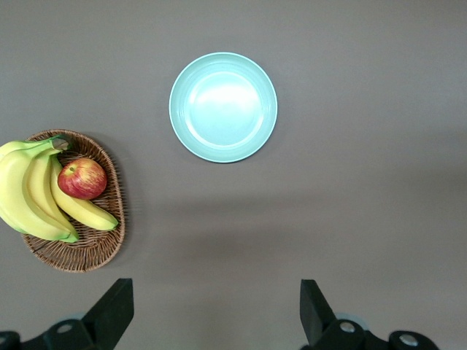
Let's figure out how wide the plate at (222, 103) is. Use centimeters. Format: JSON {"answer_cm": 19.7}
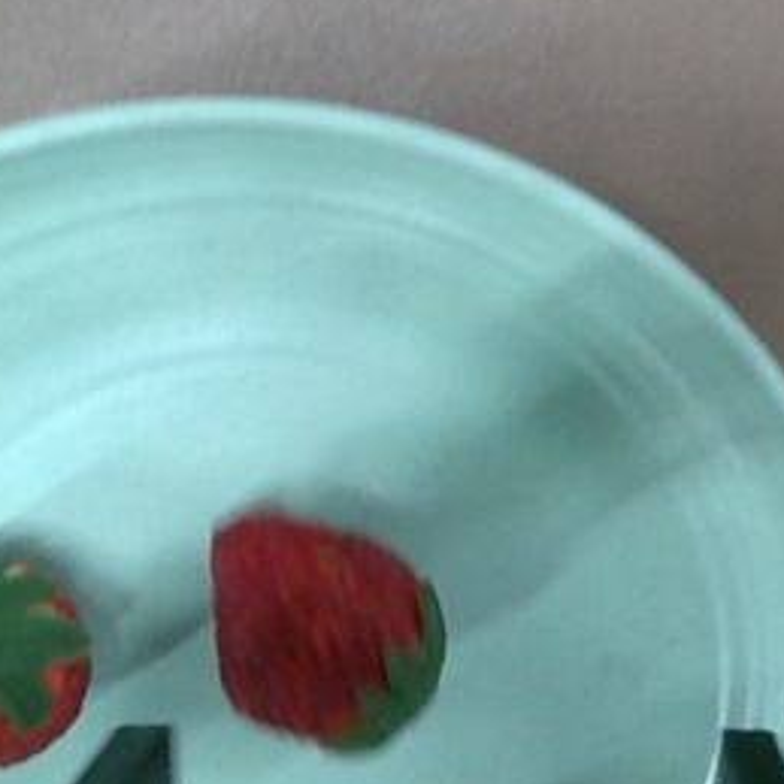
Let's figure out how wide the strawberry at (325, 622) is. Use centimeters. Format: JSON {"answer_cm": 3.7}
